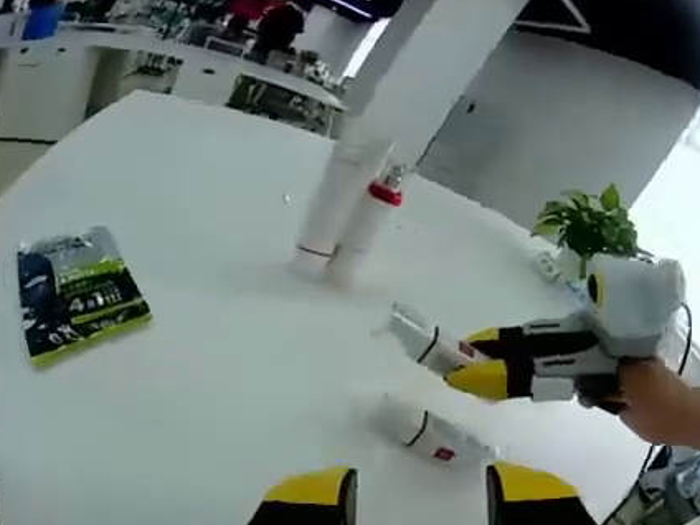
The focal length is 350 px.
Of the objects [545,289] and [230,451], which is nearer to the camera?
[230,451]

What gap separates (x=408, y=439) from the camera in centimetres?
25.8

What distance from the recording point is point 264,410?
0.240 metres

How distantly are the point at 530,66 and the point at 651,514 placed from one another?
381.5 cm

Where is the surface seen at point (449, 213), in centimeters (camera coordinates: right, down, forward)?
(29.3, -14.9, 100.6)

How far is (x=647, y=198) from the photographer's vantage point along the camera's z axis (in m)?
1.806

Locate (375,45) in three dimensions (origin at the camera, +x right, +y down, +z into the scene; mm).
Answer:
(129, -1977, 2722)

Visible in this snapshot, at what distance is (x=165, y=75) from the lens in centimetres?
404.0

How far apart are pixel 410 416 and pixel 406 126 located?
284.1 centimetres

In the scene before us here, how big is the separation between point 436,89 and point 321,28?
389.7cm

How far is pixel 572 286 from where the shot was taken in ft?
2.880

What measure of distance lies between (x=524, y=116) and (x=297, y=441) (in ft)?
11.164

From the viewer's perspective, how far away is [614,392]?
20.1 centimetres

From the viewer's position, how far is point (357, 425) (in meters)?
0.262

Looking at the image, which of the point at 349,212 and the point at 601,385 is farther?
the point at 349,212

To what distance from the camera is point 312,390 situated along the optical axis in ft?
0.902

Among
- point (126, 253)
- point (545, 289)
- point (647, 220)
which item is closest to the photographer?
point (126, 253)

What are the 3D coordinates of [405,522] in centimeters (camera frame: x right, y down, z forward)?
(3.2, 18.5, 19.7)

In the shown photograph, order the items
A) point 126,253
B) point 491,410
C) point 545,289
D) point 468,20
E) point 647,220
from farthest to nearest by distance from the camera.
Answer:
point 468,20 → point 647,220 → point 545,289 → point 491,410 → point 126,253

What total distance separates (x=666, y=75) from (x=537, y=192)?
5.479 feet

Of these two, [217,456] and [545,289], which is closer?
[217,456]

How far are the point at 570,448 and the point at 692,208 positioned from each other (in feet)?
7.935

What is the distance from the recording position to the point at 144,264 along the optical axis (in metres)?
0.306
